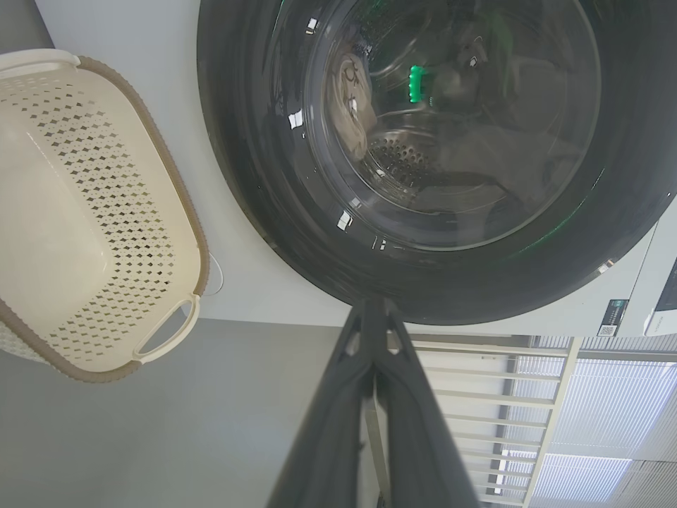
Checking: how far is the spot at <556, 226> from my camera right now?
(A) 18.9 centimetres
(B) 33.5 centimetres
(B)
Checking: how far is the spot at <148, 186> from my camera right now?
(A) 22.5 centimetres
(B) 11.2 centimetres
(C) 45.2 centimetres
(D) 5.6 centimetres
(C)
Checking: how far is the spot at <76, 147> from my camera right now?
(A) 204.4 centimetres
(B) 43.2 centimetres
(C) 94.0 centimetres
(B)
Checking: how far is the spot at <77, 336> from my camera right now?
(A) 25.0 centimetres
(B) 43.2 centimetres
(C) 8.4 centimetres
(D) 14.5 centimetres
(B)
